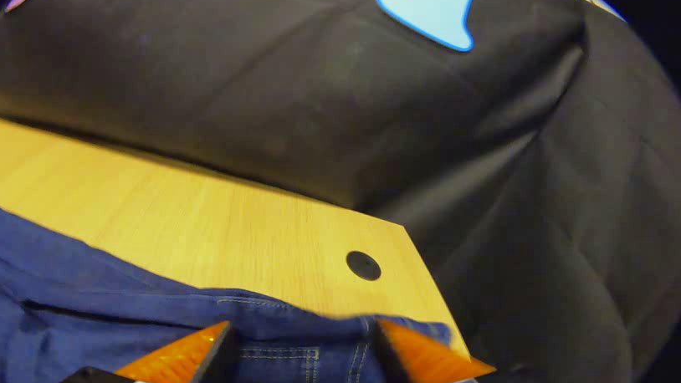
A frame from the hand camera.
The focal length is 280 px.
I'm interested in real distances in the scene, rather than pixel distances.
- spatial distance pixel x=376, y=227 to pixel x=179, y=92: 40.2 centimeters.
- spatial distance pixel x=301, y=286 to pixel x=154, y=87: 34.6 centimeters.
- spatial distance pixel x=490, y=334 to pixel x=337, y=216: 58.1 centimeters.
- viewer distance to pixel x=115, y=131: 29.3 centimeters.
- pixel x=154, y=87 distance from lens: 26.7 centimeters.
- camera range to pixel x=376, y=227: 47.4 centimeters.
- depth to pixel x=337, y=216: 44.3 centimeters.
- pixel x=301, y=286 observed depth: 27.3 centimeters.
